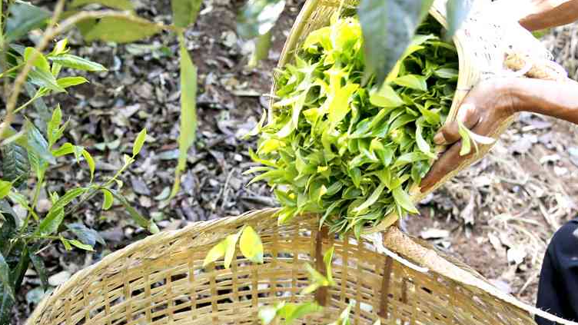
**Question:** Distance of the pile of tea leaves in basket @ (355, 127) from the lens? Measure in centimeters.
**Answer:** Looks like 119.7cm.

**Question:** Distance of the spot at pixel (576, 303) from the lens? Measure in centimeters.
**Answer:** Looks like 152.6cm.

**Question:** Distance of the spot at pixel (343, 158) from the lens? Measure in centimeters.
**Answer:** Looks like 121.2cm.

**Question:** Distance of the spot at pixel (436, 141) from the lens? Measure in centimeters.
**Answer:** Looks like 119.5cm.

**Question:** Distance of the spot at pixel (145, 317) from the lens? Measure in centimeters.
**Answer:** Looks like 141.9cm.

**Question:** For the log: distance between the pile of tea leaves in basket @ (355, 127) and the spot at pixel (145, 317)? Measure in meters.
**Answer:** Around 0.380m, point to point.

